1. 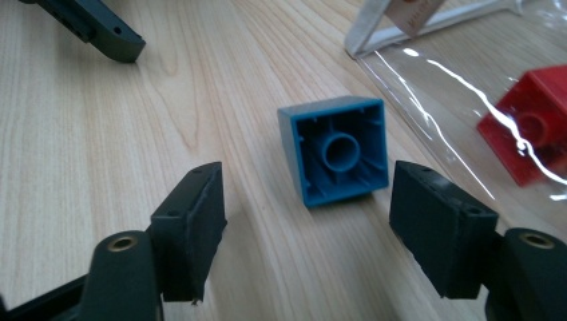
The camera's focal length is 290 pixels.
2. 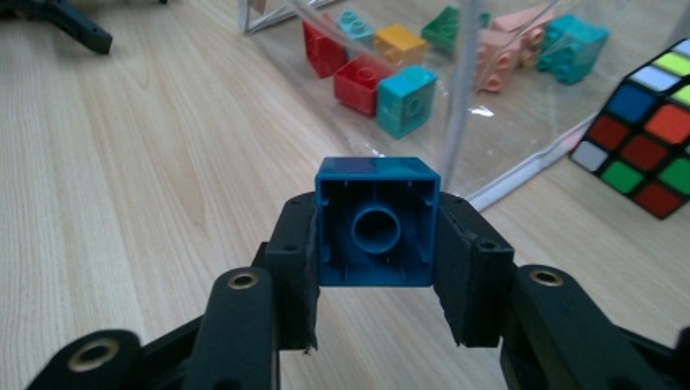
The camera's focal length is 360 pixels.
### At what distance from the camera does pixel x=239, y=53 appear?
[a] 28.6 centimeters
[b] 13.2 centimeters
a

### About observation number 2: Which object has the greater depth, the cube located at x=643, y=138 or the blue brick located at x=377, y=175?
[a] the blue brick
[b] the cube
b

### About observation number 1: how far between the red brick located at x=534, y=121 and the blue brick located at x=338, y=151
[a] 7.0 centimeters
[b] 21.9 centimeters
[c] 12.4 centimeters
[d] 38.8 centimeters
a

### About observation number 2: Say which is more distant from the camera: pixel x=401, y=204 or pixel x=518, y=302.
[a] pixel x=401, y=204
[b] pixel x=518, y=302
a

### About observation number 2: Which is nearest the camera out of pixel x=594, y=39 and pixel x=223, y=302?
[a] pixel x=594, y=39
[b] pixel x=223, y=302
b

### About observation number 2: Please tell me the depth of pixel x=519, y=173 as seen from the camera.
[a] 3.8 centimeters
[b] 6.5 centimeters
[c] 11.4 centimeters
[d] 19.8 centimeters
d

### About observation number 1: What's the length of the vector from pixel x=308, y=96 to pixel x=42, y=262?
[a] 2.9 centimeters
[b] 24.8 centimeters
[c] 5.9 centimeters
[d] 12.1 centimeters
d

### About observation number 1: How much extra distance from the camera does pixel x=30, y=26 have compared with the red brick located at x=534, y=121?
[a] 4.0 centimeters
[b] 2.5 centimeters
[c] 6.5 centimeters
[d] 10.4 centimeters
c

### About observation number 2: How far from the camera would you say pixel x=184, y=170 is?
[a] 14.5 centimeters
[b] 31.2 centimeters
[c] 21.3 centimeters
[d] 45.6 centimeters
c

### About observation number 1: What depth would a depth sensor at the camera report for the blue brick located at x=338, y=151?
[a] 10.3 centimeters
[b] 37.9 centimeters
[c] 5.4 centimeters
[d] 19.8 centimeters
a

